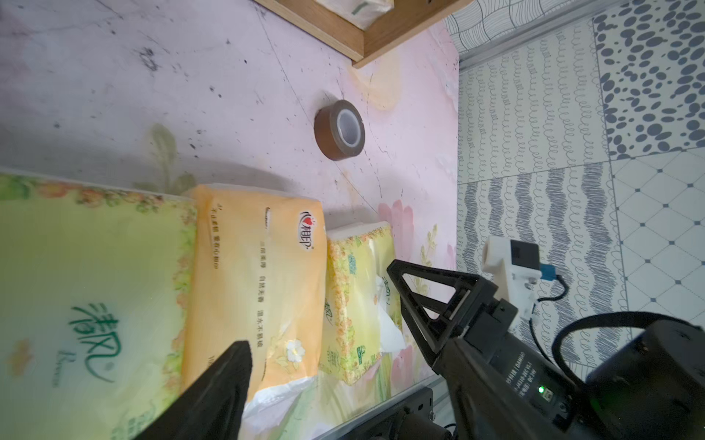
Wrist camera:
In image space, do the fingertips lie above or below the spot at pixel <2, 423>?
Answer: above
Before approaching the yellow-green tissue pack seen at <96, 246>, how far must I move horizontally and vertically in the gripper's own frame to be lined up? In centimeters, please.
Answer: 10.4 cm to the left, 3.1 cm up
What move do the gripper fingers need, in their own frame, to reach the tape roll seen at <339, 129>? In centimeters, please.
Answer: 0.9 cm to the left, 4.6 cm up, 20.3 cm forward
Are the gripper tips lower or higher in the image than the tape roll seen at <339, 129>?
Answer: lower
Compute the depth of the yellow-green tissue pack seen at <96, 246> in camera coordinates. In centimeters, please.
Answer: 10.2 cm
